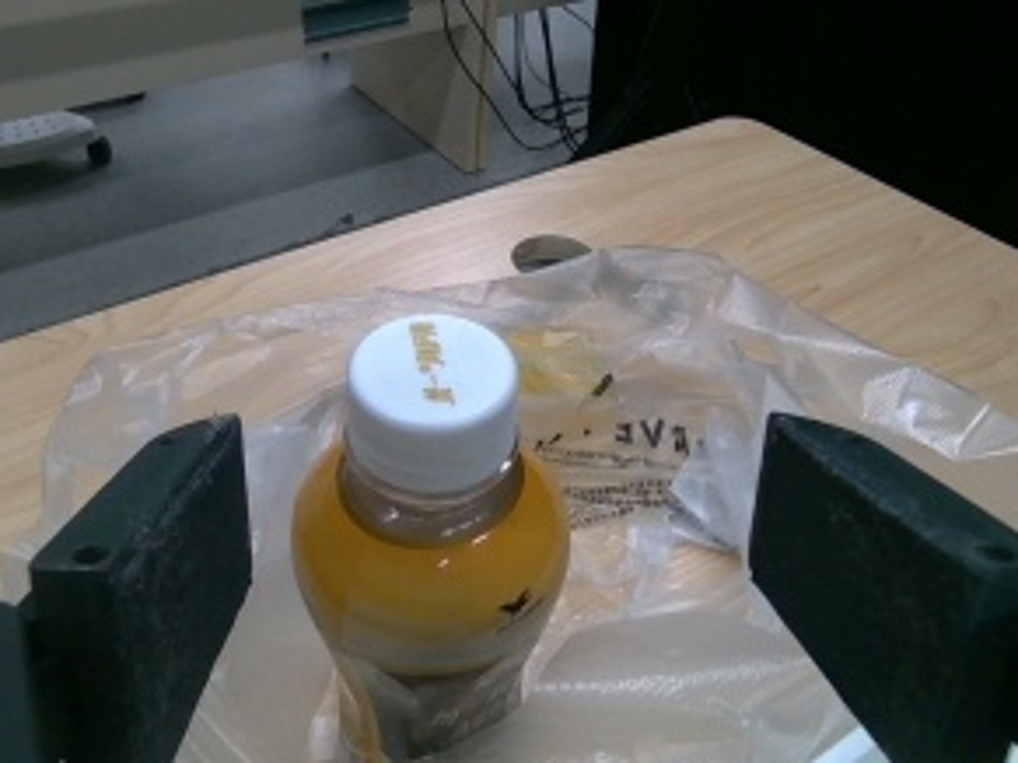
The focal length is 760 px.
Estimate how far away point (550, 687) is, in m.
0.154
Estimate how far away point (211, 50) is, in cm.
128.9
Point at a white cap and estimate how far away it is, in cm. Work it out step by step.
Position in the image: (432, 390)
Endpoints: (432, 316), (432, 491)
Size in pixels = 491 − 316 = 175 px
Real size ≈ 3.2 cm
Depth = focal length × real size ÷ size in pixels = 760 × 3.2 ÷ 175 = 13.9 cm
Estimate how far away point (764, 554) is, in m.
0.099
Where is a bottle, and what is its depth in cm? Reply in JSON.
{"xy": [432, 519], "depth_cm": 13.7}
